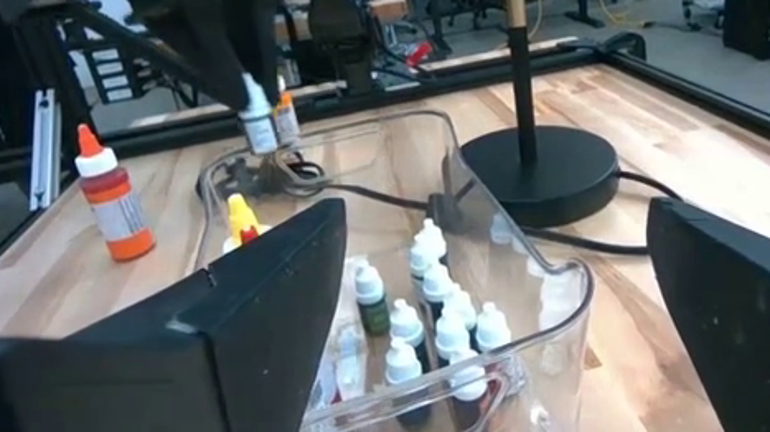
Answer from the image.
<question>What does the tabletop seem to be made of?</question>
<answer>The tabletop seems to be made of wood.</answer>
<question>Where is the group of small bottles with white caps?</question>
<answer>In the clear bin</answer>
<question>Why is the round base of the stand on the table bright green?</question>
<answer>The round base is actually black, not bright green.</answer>
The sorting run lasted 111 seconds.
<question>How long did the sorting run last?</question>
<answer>The sorting run lasted 111 seconds.</answer>
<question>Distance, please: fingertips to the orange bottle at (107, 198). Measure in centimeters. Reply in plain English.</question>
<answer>Straight-line range from the fingertips to the orange bottle at (107, 198): 44.8 cm.</answer>
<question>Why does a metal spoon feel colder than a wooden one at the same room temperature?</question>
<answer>Metal conducts heat away from your hand faster than wood does.</answer>
